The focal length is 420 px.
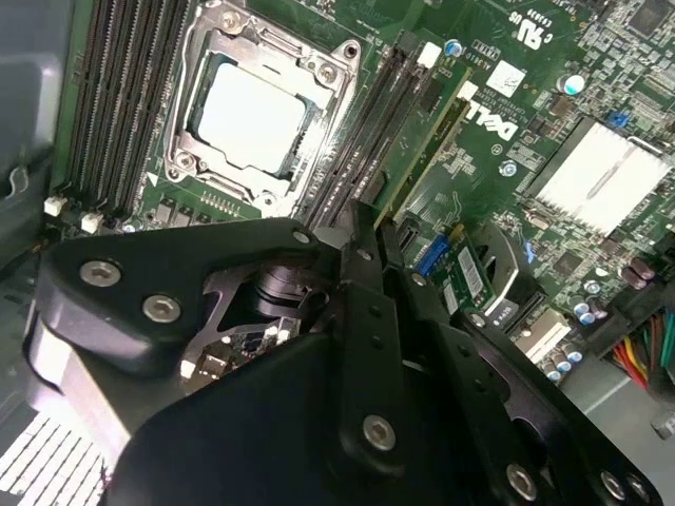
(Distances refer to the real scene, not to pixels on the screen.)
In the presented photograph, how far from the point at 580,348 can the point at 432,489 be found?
22.5cm

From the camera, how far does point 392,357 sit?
0.267ft

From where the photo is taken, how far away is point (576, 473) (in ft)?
0.266

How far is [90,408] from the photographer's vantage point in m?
0.066

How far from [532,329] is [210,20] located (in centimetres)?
23.3

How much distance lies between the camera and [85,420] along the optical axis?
2.67 inches

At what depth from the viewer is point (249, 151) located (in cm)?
20.4

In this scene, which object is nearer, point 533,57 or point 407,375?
point 407,375

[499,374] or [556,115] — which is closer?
[499,374]

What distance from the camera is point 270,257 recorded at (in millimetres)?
103

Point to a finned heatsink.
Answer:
(605, 174)

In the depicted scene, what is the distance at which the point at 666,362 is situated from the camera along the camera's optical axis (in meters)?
0.199

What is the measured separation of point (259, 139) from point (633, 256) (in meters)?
0.204

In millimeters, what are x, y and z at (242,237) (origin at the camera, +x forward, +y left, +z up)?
(101, 23, 3)

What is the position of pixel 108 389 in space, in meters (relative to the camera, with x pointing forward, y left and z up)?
(0.064, 0.035, -0.022)

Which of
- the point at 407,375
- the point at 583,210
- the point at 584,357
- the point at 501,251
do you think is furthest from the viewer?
the point at 584,357

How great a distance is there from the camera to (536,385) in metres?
0.101
